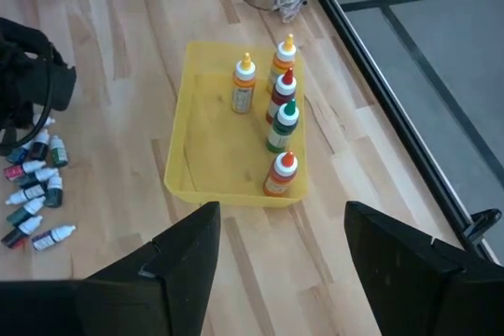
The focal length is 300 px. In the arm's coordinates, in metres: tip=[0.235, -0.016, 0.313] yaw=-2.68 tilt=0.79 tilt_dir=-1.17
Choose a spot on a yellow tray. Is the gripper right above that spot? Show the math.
Yellow tray: at (197, 140)
Going straight down, the gripper lands at: (252, 281)
Error right in the image ~ -0.090 m
Error up in the image ~ 0.207 m
Image right, in the arm's axes = (cos(yaw), sin(yaw)) = (cos(-2.68), sin(-2.68)) = (-0.895, -0.445)
Image up, in the arm's axes = (-sin(yaw), cos(yaw)) = (0.445, -0.895)
Move = error right * image right + error up * image up = -0.090 * (-0.895, -0.445) + 0.207 * (0.445, -0.895) = (0.173, -0.145) m
Target = tip + move = (0.235, -0.016) + (0.173, -0.145) = (0.408, -0.161) m
Distance to move = sqrt(0.173**2 + (-0.145)**2) = 0.226 m
Lined up (within 0.02 m)? 0.226 >= 0.02, so no
